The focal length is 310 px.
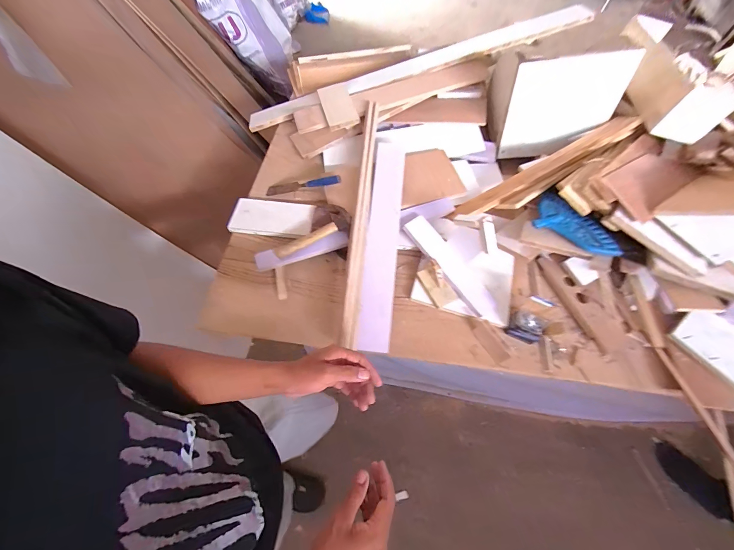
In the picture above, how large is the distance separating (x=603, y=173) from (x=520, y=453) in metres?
1.117

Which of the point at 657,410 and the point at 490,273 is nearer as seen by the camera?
the point at 490,273

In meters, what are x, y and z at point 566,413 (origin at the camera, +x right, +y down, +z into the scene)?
(0.856, 0.595, 1.338)

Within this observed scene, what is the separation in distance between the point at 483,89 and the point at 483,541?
1659mm

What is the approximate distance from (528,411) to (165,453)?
140.6cm

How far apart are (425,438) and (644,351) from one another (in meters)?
0.837

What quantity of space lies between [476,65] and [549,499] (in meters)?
1.608

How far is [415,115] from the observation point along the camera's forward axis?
1.057 m

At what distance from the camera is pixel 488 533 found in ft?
3.970

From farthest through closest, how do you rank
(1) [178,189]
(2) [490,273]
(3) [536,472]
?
(1) [178,189] → (3) [536,472] → (2) [490,273]

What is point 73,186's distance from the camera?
91.5 cm

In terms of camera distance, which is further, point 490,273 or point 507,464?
point 507,464

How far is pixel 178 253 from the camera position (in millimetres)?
1093

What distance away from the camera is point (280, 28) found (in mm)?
1952

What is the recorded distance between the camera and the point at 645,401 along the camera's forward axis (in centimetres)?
119.6

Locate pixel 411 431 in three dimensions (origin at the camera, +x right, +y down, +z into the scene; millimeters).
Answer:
(188, 656, 1301)

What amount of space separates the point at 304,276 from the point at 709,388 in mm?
966

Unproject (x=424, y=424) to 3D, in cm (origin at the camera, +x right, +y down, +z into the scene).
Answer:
(24.2, 62.5, 130.5)

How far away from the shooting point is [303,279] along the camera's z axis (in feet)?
2.692

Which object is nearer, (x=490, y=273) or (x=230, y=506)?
(x=230, y=506)

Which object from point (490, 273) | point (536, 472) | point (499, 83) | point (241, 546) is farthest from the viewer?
point (536, 472)

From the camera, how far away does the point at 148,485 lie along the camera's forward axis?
26.4 cm

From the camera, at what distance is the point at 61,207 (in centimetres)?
88.5
